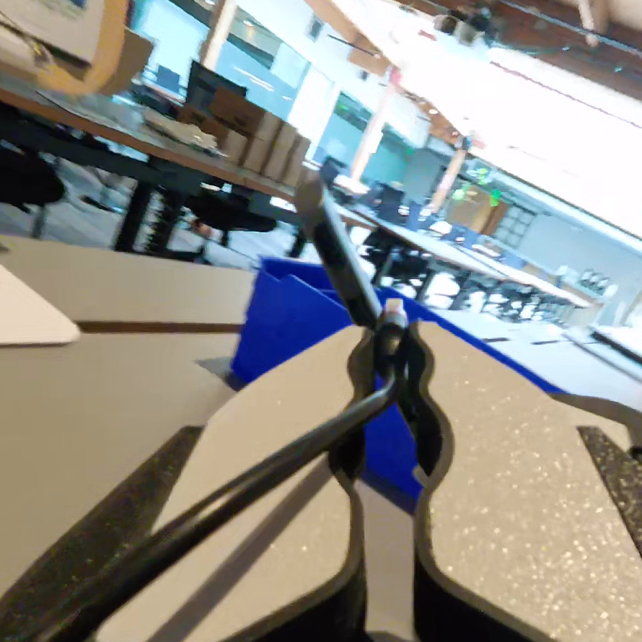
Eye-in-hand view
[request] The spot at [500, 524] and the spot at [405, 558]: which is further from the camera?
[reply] the spot at [405, 558]
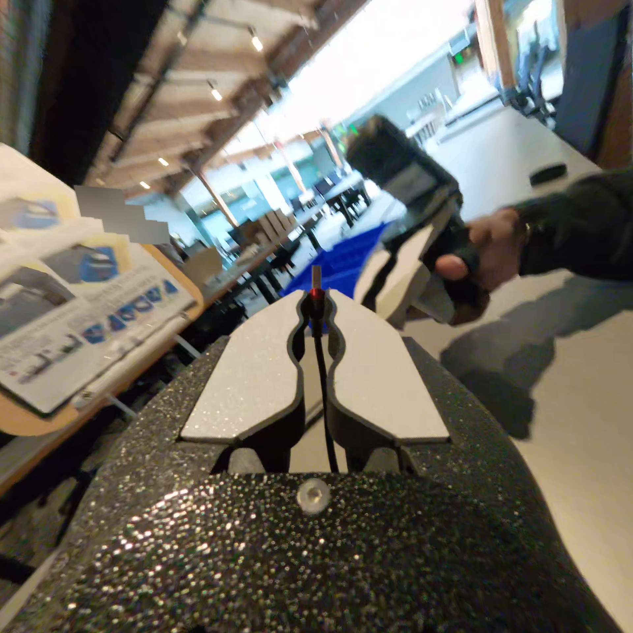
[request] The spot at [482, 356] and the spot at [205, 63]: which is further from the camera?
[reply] the spot at [205, 63]
